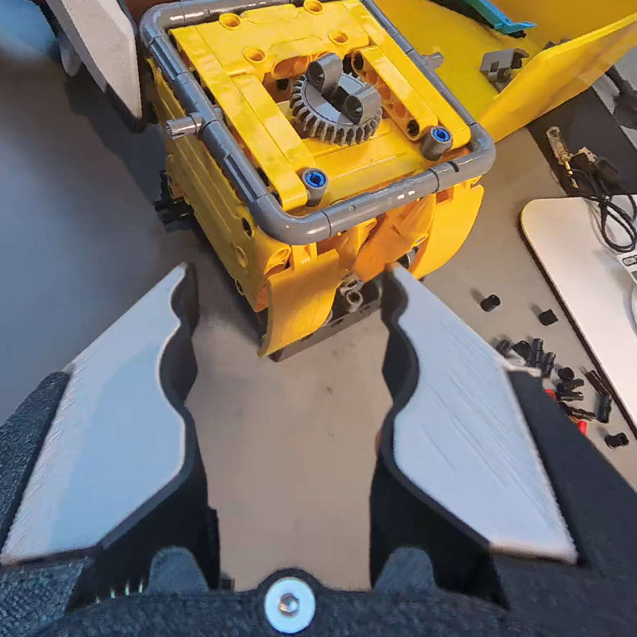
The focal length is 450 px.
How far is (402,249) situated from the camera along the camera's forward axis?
164mm

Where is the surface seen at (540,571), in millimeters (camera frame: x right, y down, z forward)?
(28, 33, 61)

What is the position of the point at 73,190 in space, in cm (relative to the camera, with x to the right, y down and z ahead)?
(-12.1, -6.3, 21.5)

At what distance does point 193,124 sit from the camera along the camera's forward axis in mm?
124

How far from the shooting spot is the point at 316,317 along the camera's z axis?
0.173 meters

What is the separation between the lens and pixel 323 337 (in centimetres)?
22.1

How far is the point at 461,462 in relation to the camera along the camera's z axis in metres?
0.075

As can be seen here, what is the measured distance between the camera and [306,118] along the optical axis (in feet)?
0.441

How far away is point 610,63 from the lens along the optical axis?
373mm

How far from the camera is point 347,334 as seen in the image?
0.230m

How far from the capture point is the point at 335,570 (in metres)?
0.180
